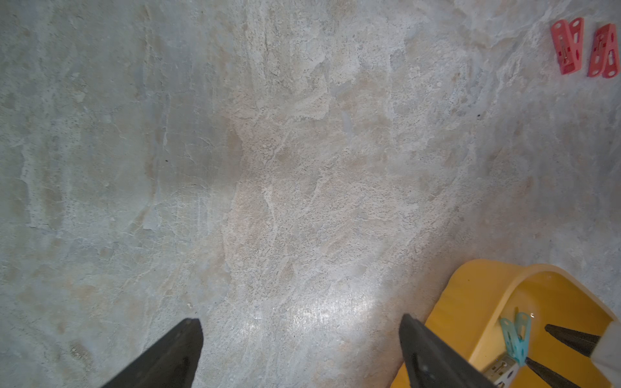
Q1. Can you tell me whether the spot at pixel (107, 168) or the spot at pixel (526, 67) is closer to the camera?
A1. The spot at pixel (107, 168), by the look of it.

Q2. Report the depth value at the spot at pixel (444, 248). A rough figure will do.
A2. Its depth is about 24 centimetres.

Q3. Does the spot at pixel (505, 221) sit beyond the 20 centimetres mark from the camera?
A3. Yep

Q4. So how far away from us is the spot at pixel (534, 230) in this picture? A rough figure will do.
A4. Its depth is about 26 centimetres.

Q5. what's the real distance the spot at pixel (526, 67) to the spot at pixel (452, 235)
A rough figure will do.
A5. Around 20 centimetres, point to point.

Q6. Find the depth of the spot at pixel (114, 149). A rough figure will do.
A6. Depth: 18 centimetres.

